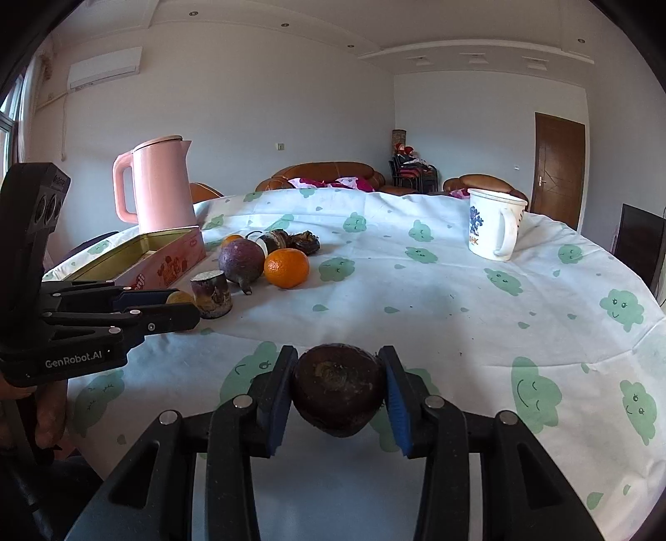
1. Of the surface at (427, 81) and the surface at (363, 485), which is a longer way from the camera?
The more distant is the surface at (427, 81).
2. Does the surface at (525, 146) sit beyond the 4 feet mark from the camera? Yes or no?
Yes.
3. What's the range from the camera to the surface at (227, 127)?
It's about 7.2 feet away.
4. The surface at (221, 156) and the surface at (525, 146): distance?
Somewhere around 13.9 feet.
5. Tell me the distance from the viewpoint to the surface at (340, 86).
9.7 feet or so.
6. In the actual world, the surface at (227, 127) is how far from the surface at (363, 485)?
It comes to 10.0 feet.
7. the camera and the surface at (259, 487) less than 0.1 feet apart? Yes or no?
No.
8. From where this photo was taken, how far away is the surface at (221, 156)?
It's about 7.5 feet away.
